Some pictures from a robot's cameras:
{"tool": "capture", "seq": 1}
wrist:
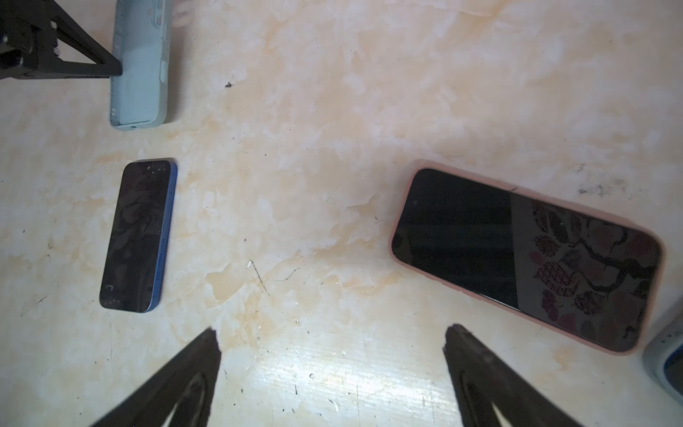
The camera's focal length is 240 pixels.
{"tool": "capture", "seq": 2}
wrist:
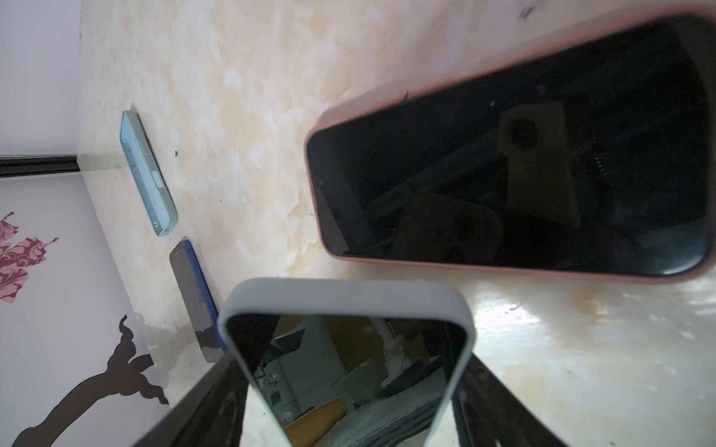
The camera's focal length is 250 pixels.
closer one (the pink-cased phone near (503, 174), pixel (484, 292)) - the pink-cased phone near (503, 174)
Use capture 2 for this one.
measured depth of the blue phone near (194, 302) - 323 mm
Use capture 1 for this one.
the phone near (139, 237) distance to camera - 250 mm
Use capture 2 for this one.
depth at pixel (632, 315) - 88 mm
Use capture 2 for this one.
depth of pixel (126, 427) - 582 mm
